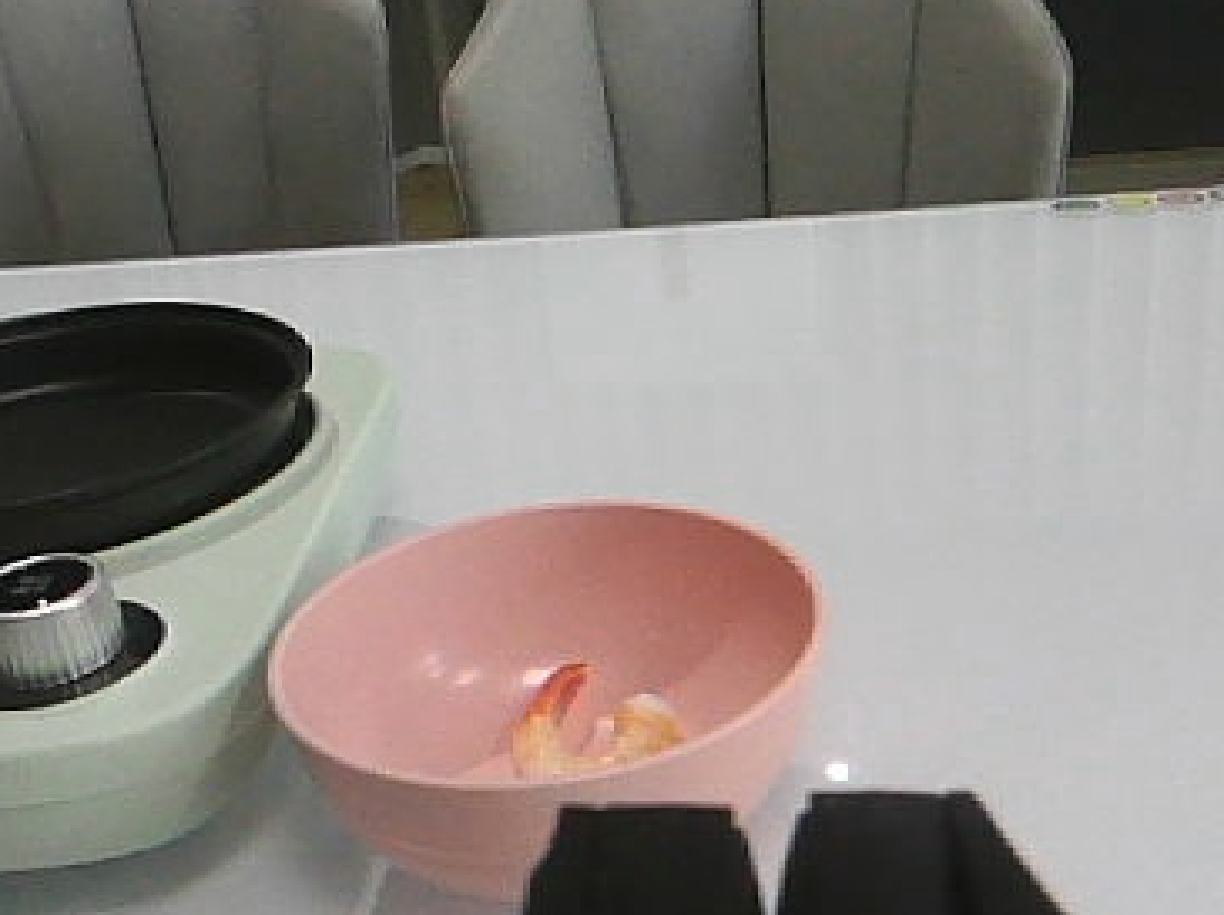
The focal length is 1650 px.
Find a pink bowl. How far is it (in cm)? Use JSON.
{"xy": [410, 665], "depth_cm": 43.5}
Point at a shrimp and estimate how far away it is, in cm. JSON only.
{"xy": [642, 725], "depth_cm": 42.9}
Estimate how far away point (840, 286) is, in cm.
78.8
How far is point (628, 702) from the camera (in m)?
0.44
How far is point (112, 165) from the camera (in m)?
1.72
